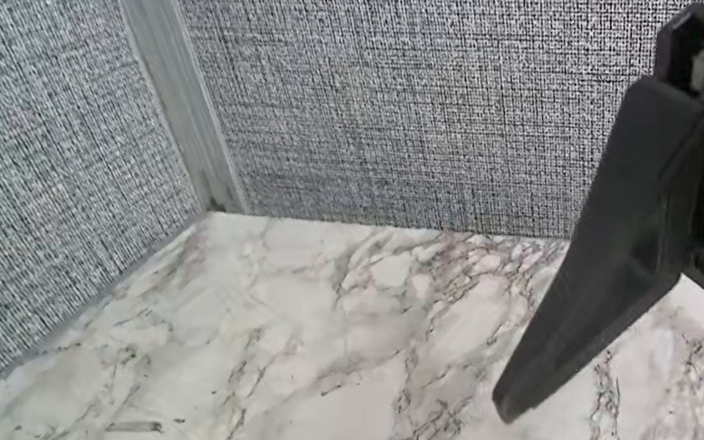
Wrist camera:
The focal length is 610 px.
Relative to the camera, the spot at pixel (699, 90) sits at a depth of 5.4 in.
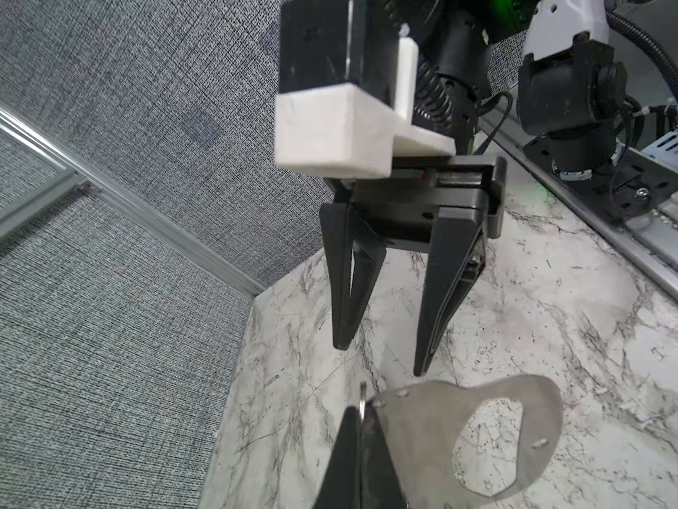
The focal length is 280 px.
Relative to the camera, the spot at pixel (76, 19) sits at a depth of 20.7 in.
